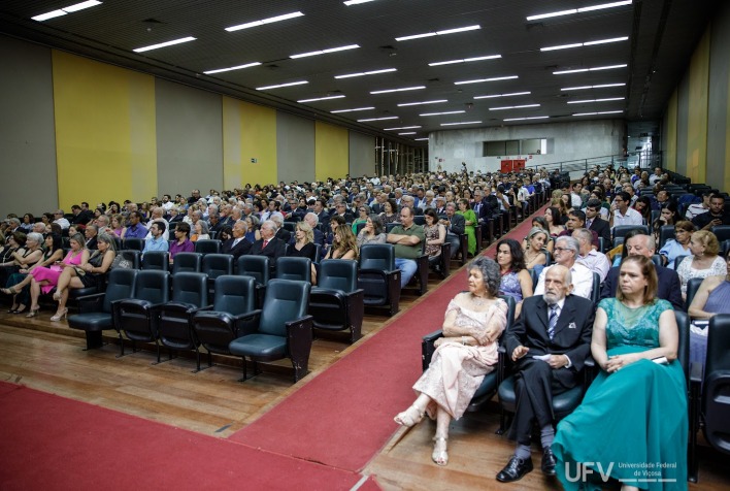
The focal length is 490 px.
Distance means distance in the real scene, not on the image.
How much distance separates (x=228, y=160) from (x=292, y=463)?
15132 mm

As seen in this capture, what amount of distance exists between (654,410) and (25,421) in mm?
3729

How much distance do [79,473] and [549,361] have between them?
8.40ft

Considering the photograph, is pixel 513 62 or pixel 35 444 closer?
pixel 35 444

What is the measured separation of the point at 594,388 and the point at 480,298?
833mm

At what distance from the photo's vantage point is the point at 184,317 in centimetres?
424

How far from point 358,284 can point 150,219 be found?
6.84 meters

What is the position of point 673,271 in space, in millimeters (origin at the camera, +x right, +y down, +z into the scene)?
(1972, 168, 3150)

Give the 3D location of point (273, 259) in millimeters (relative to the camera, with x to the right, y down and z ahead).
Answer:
(-1019, 155, 5512)

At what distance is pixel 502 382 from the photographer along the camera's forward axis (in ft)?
9.07

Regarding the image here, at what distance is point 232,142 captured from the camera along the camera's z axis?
16844mm

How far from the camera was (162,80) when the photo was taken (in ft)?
46.1

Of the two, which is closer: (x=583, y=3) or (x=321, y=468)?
(x=321, y=468)

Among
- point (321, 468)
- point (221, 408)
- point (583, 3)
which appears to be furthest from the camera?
point (583, 3)

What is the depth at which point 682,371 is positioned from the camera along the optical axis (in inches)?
95.0

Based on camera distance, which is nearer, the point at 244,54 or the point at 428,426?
the point at 428,426

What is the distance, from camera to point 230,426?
3.12 m

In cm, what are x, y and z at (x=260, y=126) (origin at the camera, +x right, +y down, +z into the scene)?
(-385, -439, 1817)

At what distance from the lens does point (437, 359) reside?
9.08 feet

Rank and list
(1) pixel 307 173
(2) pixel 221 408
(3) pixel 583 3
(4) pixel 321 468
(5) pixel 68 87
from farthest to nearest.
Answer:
(1) pixel 307 173 > (5) pixel 68 87 > (3) pixel 583 3 > (2) pixel 221 408 > (4) pixel 321 468

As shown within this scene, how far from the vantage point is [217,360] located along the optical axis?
4.38m

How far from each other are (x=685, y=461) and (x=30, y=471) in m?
3.26

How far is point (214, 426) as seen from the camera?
3.15 meters
